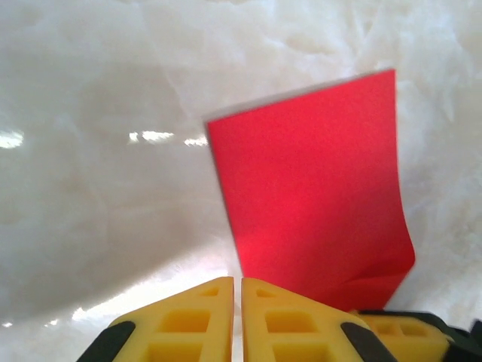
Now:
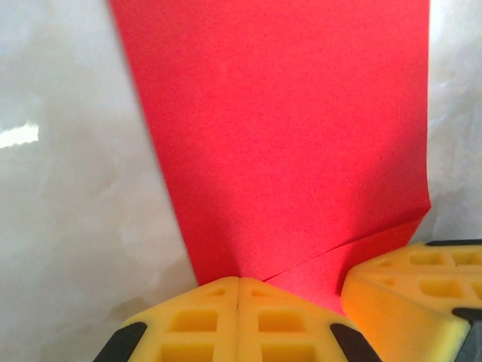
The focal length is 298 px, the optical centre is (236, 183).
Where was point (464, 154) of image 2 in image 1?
[431, 231]
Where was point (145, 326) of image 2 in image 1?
on the gripper
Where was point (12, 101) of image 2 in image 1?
[202, 164]
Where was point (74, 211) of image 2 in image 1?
[210, 234]
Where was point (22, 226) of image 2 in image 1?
[181, 239]
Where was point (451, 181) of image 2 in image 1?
[422, 248]
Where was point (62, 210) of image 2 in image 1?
[205, 232]
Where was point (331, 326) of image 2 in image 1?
on the gripper
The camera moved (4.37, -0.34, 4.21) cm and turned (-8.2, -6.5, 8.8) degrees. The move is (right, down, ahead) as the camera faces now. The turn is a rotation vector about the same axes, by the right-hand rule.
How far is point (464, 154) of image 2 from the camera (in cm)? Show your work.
In image 1: (431, 231)
Lens distortion: small
Without the rotation = (431, 231) rotated by (8.2, 6.5, -8.8) degrees = (484, 155)
Disparity in x = 484 - 464 = 20 px
Pixels from centre = 484 - 236 = 248 px
Depth = (focal length · move right - pixels from centre · move ahead) / disparity = (298 · 4.37 - 248 · 4.21) / 20 = (1302.26 - 1044.08) / 20 = 258.18 / 20 = 12.9 cm
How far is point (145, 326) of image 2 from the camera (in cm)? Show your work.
In image 1: it moves with the camera, so can't triangulate
Depth ≈ 6.3 cm
